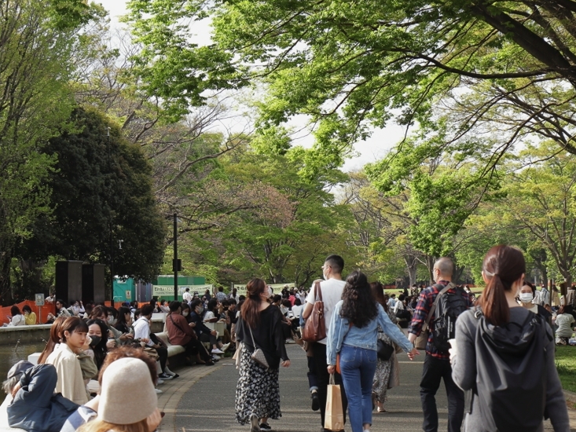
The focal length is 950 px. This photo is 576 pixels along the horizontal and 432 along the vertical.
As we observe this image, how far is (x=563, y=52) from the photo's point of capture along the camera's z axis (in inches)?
671

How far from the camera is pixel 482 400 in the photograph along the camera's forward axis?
4180 mm

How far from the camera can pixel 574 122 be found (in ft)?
79.6

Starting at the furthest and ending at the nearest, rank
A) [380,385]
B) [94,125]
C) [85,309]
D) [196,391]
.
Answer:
[94,125]
[85,309]
[196,391]
[380,385]

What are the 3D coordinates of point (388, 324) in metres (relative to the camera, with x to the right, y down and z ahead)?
(0.93, 1.00, 8.79)

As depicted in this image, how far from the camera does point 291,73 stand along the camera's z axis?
16.1 meters

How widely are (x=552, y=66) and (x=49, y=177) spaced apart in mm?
28154

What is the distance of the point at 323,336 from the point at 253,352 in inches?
29.4

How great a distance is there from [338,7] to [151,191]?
3376 centimetres

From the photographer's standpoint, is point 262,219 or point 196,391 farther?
point 262,219

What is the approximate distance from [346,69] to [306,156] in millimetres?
3112

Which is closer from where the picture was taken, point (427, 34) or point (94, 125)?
point (427, 34)

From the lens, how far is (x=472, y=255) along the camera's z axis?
79.2 meters

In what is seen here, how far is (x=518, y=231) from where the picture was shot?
6619cm

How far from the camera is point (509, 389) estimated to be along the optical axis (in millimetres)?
4059

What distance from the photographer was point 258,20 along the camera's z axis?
1448 cm

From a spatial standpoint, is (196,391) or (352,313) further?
(196,391)

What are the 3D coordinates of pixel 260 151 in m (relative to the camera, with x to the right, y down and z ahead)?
(-0.52, -1.24, 18.19)

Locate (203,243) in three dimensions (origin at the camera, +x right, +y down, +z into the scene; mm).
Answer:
(-4656, 1532, 52224)

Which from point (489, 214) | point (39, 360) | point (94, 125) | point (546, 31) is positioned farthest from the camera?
point (489, 214)

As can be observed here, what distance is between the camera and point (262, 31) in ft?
49.2

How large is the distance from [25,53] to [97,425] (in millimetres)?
32390

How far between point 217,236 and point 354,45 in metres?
38.7
